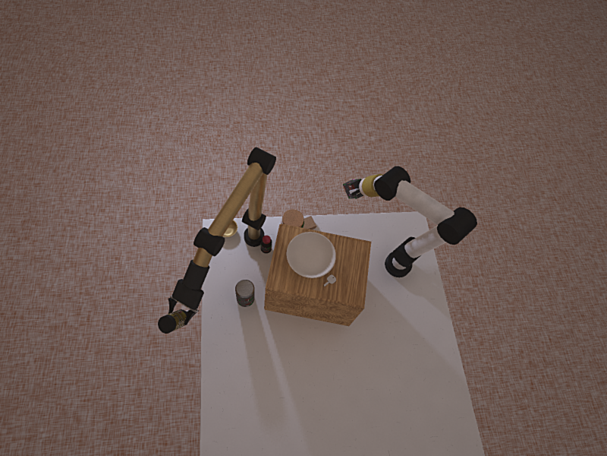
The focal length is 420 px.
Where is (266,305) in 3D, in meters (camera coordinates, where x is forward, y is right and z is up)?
(1.484, -0.130, -0.275)

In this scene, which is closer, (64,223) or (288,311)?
(288,311)

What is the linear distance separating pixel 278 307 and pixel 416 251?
0.518m

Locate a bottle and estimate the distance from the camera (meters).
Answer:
[266, 244], 1.568 meters

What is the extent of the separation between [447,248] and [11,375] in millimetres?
2545

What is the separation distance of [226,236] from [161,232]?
42.57 inches

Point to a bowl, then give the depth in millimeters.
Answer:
(311, 254), 1377 millimeters

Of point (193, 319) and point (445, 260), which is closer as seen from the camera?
point (193, 319)

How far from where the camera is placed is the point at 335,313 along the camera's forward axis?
4.669 feet

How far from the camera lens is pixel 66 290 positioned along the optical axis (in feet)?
7.657

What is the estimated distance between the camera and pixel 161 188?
267.8 centimetres

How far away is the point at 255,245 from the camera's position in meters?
1.628

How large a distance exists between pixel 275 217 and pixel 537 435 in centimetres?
186.9

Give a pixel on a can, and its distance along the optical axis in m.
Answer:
(245,292), 1.430 m

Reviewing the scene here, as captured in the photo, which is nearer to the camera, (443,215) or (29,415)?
(443,215)

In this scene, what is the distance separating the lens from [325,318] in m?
1.493

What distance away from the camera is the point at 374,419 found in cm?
140.8

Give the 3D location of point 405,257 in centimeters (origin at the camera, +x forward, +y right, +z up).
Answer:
(149.5, 36.4, -10.4)

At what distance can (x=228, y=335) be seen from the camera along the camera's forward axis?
4.860ft

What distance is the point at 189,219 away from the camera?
8.534 feet
